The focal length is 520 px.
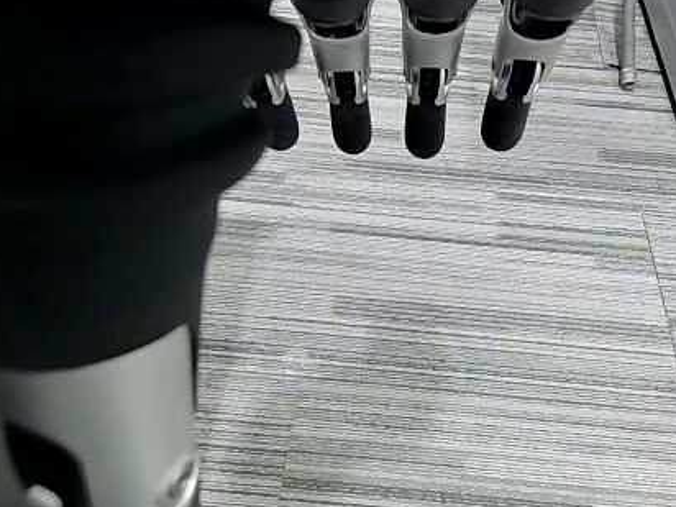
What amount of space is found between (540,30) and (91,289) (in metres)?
0.119

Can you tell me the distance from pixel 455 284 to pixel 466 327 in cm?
6.2

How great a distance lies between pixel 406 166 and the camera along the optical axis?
2.572 ft

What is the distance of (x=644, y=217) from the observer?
72.6cm

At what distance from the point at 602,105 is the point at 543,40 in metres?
0.853

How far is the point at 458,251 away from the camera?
2.295 ft

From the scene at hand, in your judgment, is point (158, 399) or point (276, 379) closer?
point (158, 399)

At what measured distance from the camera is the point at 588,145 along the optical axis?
0.804 m

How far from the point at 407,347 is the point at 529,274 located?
201mm

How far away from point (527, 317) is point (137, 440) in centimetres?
64.4

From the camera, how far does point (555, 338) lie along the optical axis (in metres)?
0.629

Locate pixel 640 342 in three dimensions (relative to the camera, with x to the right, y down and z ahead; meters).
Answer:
(0.384, 0.113, 0.625)

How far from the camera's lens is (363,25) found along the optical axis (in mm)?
134

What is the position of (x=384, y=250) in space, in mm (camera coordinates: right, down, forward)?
(65, -5, 703)

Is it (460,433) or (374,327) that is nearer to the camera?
(460,433)

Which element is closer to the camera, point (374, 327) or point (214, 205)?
point (214, 205)

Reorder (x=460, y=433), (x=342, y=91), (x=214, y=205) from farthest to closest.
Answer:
(x=460, y=433) → (x=342, y=91) → (x=214, y=205)

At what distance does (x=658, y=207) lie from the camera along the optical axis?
73.5cm

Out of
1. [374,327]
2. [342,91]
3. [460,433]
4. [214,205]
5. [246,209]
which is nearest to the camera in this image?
[214,205]

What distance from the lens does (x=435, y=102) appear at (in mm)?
180

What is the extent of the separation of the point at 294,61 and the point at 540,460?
0.595 meters

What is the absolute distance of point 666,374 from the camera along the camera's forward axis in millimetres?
601

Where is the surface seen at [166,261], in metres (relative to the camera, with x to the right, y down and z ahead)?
(-0.019, 0.001, 0.058)
